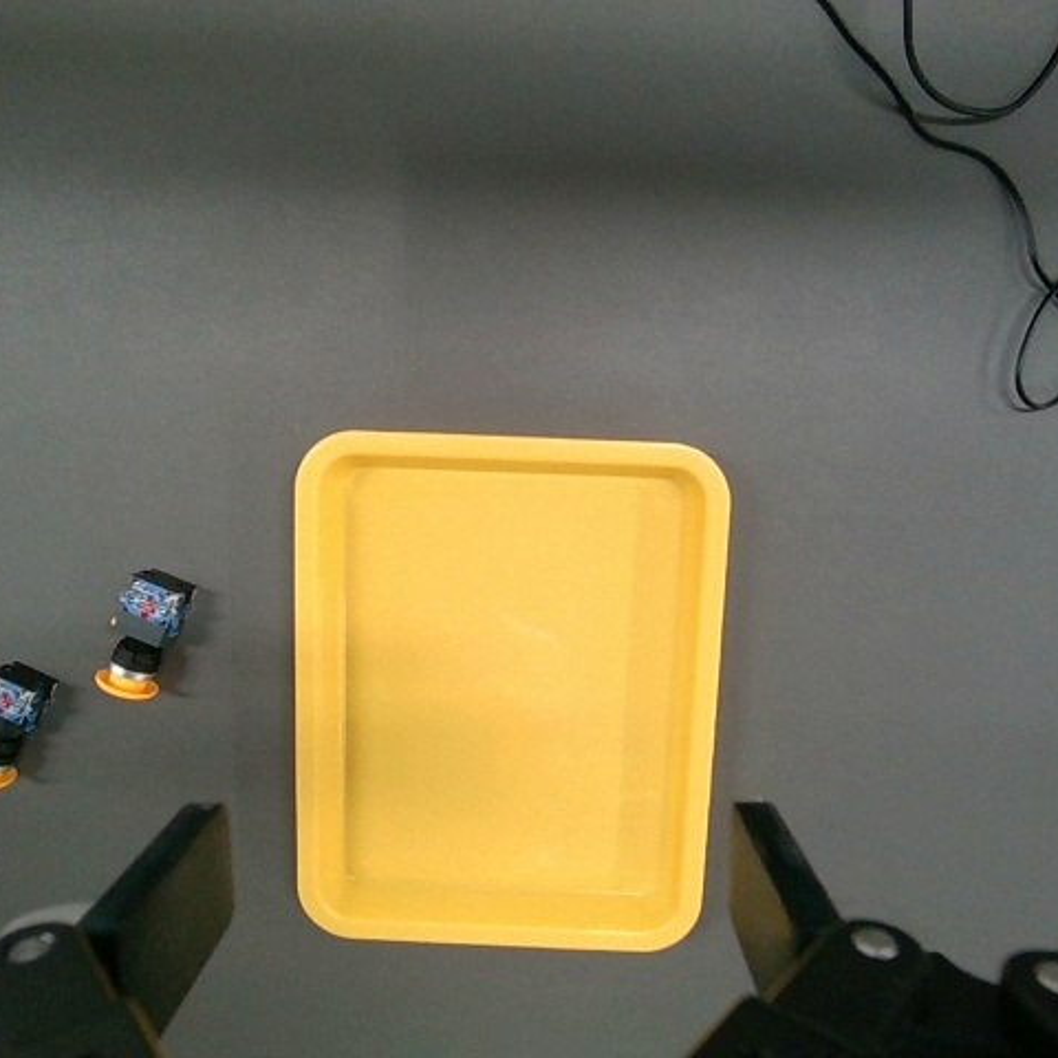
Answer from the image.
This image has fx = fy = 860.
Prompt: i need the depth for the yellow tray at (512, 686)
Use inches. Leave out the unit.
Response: 22.2

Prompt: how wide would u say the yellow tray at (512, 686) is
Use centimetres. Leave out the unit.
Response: 26.5

